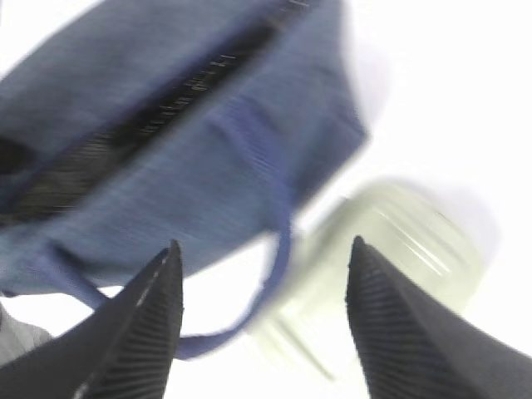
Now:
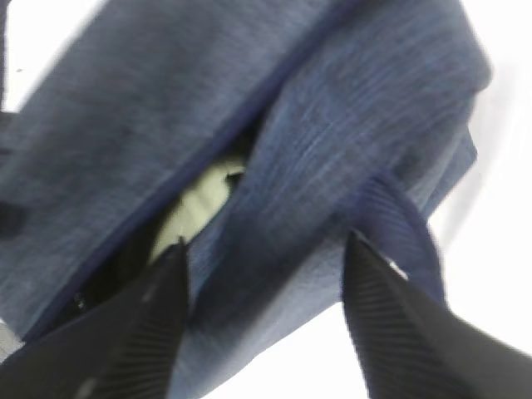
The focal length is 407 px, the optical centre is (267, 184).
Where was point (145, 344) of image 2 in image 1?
on the gripper
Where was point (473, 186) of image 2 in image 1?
[511, 303]
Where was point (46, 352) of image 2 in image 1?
on the gripper
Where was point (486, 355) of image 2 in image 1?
on the gripper
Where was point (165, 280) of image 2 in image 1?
on the gripper
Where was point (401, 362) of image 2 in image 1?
on the gripper
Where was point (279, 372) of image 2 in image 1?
out of view
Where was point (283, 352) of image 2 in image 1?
out of view
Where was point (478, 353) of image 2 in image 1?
on the gripper
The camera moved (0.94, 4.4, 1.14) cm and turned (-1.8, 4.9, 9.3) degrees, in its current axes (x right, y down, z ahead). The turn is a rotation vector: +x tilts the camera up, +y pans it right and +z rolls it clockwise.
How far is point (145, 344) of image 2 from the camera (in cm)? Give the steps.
Match in image 1: it moves with the camera, so can't triangulate
Depth by eye ~ 8.2 cm
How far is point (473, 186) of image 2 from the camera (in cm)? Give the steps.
Match in image 1: (511, 303)
Lens distortion: small
Corrected for the turn = (511, 303) rotated by (1.8, -4.9, -9.3) degrees = (478, 248)
Shift in y = 248 - 186 = 62 px
Pixels from centre = 248 - 184 = 64 px
Depth = (focal length * move down - pixels from centre * move ahead) / shift = (407 * 4.4 - 64 * 1.14) / 62 = (1790.8 - 72.96) / 62 = 1717.84 / 62 = 27.7 cm
